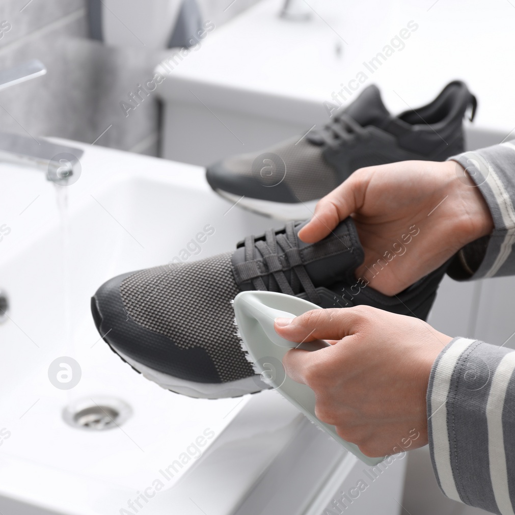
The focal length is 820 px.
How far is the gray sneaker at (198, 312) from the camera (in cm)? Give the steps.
Edges: (125, 361), (446, 265)
Actual span across the view ≈ 24.7 cm
Apparent span = √((446 - 125)² + (361 - 265)²) = 335 px
Depth = focal length · actual span / apparent span = 820 · 24.7 / 335 = 60.5 cm
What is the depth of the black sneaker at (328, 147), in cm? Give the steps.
Edges: (226, 198), (473, 95)
Actual span across the view ≈ 28.1 cm
Apparent span = √((473 - 226)² + (198 - 95)²) = 268 px
Depth = focal length · actual span / apparent span = 820 · 28.1 / 268 = 86.0 cm
